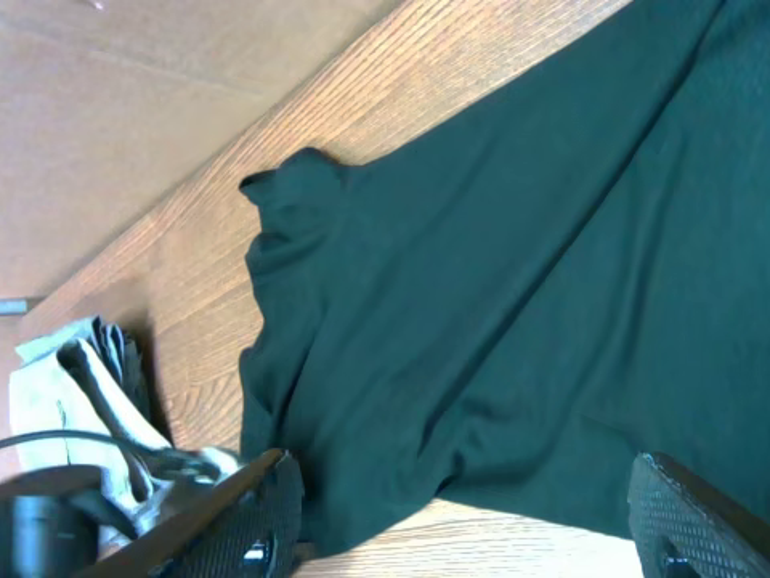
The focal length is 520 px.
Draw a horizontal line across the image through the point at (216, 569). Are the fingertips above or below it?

The fingertips appear above the point at (216, 569) in the image.

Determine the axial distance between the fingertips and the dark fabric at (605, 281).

The axial distance from the jaws to the dark fabric at (605, 281) is 0.262 m.

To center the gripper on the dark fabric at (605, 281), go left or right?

Relative to the gripper, the dark fabric at (605, 281) is on the right.

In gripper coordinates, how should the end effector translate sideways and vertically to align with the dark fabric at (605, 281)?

To line the gripper up with the dark fabric at (605, 281) in its own frame, it should move 0.097 m right and 0.077 m down.

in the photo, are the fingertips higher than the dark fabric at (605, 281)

No.

